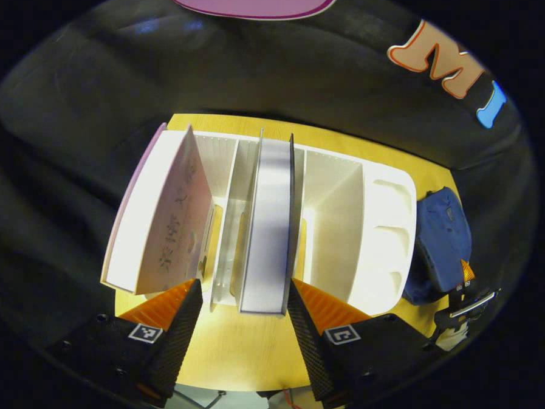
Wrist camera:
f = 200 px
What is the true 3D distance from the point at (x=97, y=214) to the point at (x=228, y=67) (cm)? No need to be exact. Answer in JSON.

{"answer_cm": 57}

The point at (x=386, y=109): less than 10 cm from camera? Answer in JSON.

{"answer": false}

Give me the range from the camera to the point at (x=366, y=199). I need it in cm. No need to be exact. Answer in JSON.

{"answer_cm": 23}

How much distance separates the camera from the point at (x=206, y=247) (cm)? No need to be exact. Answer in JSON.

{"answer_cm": 32}

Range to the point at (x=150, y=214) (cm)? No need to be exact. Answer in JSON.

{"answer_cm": 12}

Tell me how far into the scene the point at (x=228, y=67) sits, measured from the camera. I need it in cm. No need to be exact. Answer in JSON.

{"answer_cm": 26}

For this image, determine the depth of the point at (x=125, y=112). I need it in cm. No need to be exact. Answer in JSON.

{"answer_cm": 29}

